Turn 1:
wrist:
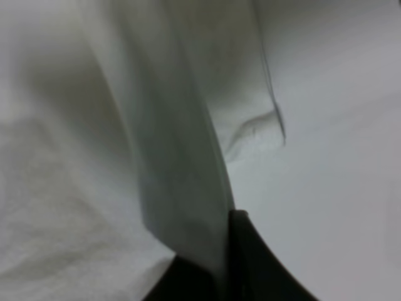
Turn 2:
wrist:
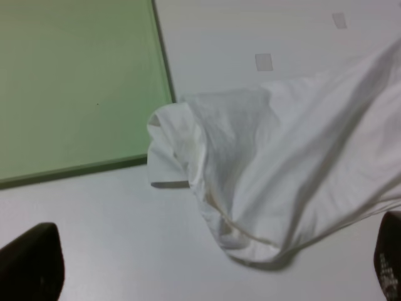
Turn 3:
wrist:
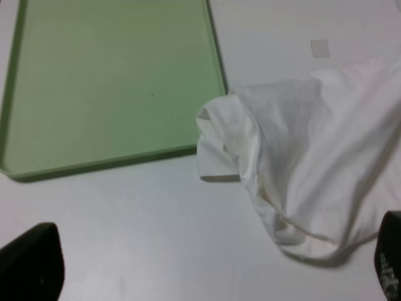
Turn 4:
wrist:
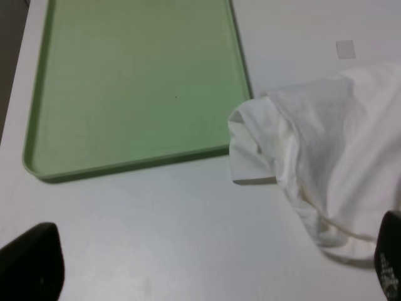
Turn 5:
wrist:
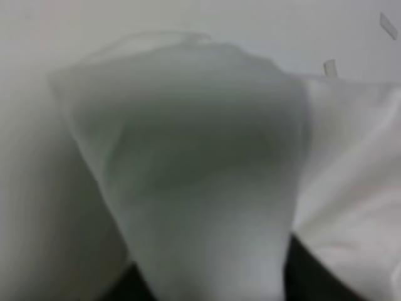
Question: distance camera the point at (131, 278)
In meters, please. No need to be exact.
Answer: 0.09

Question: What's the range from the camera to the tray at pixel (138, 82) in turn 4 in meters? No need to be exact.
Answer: 0.41

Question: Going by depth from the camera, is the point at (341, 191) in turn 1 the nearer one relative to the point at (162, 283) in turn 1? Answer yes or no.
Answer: no

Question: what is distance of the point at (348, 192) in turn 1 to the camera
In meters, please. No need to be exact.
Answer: 0.22

